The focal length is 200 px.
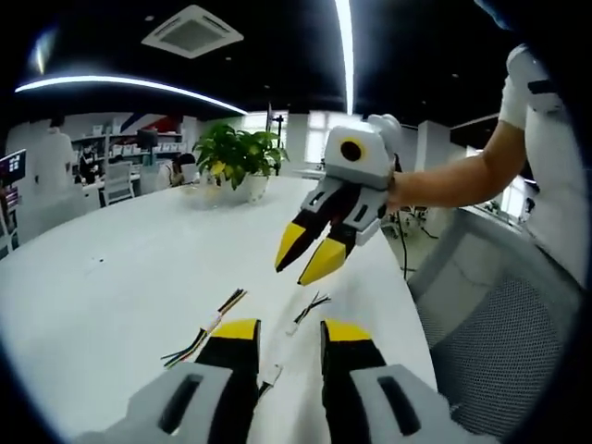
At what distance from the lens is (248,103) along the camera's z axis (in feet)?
14.42

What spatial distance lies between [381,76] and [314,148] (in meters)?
2.74

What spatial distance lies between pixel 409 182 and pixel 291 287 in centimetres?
23.6

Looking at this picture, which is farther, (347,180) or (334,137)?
(347,180)

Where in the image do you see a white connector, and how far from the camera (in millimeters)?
(273, 375), 149 millimeters

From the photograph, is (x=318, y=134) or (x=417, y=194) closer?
(x=417, y=194)

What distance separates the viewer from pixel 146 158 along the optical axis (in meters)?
2.69

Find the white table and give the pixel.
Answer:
(111, 287)

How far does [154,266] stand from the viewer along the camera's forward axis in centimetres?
28.6

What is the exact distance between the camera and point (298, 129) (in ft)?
16.00

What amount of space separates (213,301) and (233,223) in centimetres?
32.3

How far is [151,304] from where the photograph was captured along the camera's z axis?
7.97 inches

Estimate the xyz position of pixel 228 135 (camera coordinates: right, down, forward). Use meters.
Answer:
(-0.240, -0.344, 0.634)

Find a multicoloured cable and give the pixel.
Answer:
[208, 329]

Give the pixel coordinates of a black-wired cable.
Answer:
(306,313)

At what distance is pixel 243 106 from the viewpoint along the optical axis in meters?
4.59

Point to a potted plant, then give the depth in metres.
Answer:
(236, 157), 0.647 metres

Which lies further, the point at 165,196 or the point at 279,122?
the point at 279,122

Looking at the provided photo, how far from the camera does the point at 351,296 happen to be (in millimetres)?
277

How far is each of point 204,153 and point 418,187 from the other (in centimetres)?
71.0

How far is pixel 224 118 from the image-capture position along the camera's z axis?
16.819 feet

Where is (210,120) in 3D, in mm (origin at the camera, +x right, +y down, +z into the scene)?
(-2664, -3439, 5124)
